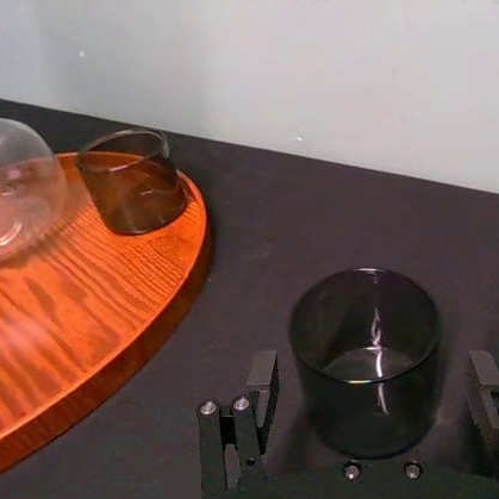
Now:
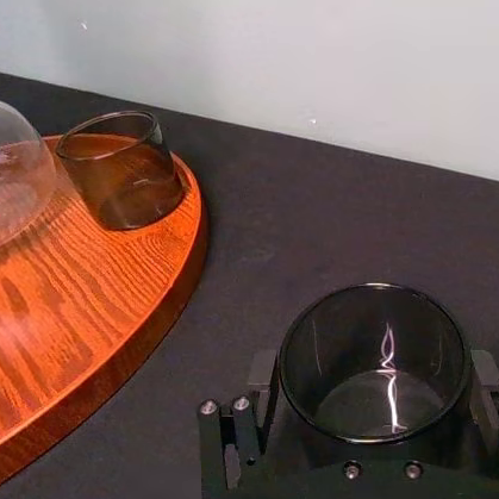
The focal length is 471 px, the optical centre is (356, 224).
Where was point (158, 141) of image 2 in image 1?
[166, 155]
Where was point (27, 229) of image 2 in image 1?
[43, 236]
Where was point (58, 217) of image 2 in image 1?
[71, 225]
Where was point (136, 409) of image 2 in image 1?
[162, 378]
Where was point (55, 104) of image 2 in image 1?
[52, 126]
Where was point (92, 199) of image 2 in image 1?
[105, 208]
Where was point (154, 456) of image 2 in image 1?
[182, 413]
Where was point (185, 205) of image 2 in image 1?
[188, 212]
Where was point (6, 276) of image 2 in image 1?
[29, 277]
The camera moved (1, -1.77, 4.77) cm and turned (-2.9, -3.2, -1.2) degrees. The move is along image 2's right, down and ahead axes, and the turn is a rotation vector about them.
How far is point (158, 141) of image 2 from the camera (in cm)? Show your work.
Match in image 1: (166, 155)
Lens distortion: small
Without the rotation = (166, 155) rotated by (2.9, 3.2, 1.2) degrees = (196, 128)
Disparity in x = 196 - 158 = 38 px
Pixels from centre = 196 - 356 = -160 px
Depth = (focal length * move right - pixels from centre * move ahead) / disparity = (471 * 1 - (-160) * 4.77) / 38 = (471 - (-763.2)) / 38 = 1234.2 / 38 = 32.5 cm
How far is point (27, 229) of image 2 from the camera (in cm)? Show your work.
Match in image 1: (43, 236)
Lens distortion: small
Without the rotation = (43, 236) rotated by (2.9, 3.2, 1.2) degrees = (80, 206)
Disparity in x = 80 - 27 = 53 px
Pixels from centre = 80 - 356 = -276 px
Depth = (focal length * move right - pixels from centre * move ahead) / disparity = (471 * 1 - (-276) * 4.77) / 53 = (471 - (-1316.52)) / 53 = 1787.52 / 53 = 33.7 cm
